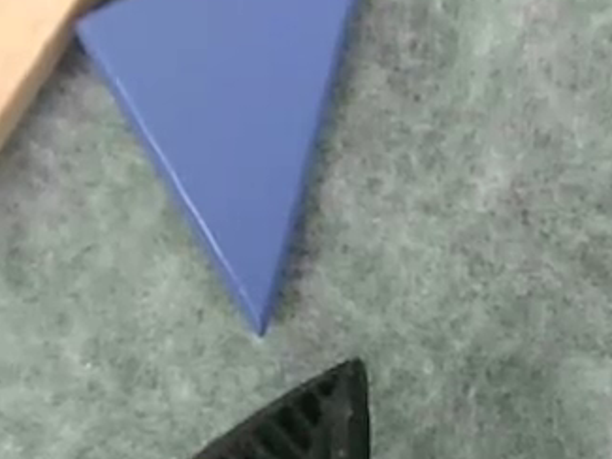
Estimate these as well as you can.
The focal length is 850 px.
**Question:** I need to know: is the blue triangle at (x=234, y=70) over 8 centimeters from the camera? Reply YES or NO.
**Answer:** YES.

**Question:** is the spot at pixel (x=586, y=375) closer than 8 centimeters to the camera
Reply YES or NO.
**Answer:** NO.

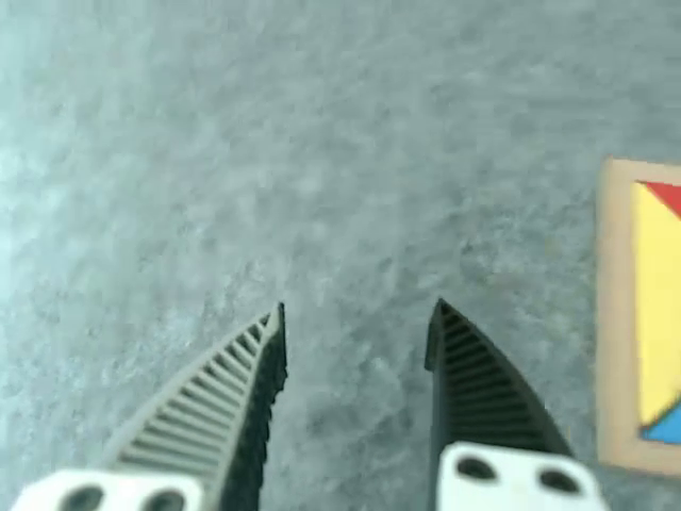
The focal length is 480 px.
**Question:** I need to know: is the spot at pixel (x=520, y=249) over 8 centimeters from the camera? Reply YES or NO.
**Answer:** YES.

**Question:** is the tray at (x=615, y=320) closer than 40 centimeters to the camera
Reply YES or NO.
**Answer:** YES.

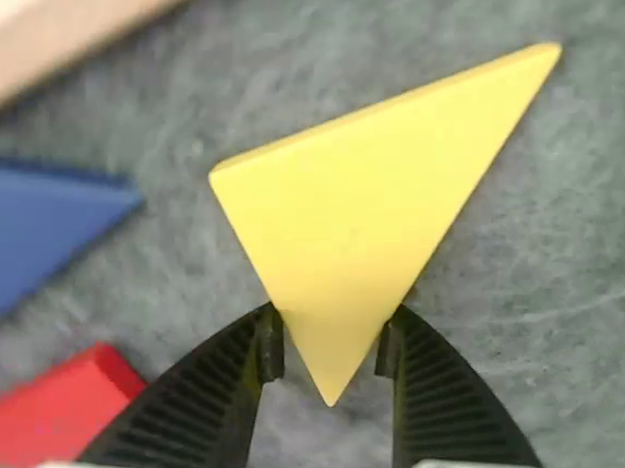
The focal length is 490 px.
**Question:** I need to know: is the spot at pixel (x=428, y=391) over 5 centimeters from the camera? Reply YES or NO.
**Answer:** YES.

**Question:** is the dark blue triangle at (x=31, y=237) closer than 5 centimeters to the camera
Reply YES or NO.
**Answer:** NO.

